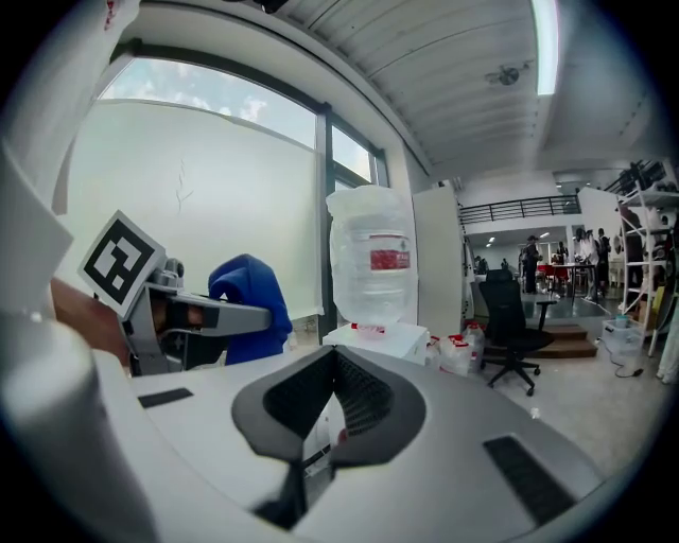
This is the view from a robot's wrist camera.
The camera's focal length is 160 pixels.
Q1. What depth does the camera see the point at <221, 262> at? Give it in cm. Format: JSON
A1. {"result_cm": 68.4}

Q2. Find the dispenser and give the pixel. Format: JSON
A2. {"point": [377, 340]}

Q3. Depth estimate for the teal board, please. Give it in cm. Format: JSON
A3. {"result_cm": null}

